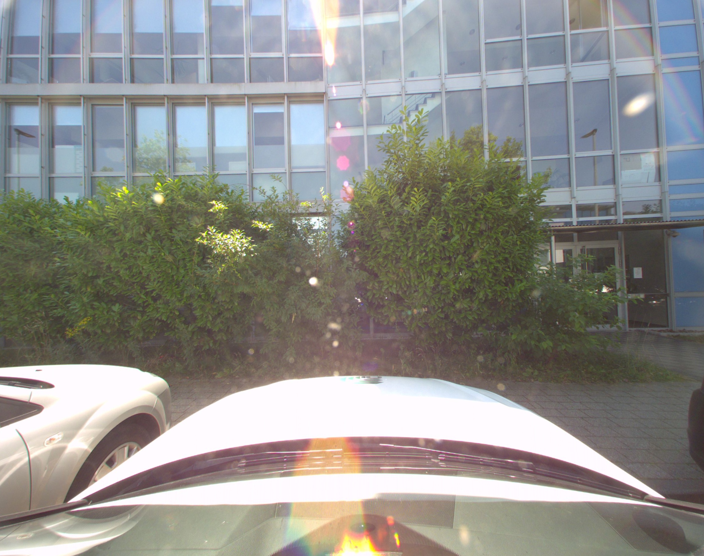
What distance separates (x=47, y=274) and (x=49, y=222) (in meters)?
0.92

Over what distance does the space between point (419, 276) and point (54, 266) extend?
625 cm

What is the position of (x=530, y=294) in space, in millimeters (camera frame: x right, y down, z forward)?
(2932, 304, 4449)

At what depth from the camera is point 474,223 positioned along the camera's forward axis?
12.1 feet

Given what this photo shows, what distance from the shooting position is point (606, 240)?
943 cm

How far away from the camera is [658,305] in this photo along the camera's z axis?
25.4 feet

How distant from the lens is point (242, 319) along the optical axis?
4230 mm

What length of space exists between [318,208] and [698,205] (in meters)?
10.8

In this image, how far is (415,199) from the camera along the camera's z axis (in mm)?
3861

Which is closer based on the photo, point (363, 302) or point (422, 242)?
point (422, 242)

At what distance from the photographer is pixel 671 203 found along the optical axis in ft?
24.7

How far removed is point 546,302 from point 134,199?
20.8 ft

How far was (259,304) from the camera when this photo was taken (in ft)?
13.9

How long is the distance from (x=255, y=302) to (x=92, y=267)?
2.39 metres

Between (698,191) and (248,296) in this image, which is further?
(698,191)

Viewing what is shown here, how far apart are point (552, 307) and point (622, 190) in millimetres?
6368

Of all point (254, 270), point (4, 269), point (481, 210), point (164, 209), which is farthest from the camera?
point (4, 269)

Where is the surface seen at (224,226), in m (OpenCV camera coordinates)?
(-2.09, -0.78, 4.15)

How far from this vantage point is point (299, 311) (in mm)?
3525

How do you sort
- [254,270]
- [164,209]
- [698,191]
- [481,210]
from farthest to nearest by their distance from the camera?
[698,191] > [164,209] > [481,210] > [254,270]

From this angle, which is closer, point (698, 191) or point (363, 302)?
point (363, 302)

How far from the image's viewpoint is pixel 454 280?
3.80m

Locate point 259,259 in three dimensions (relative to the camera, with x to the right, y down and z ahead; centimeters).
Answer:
(-128, -21, 344)
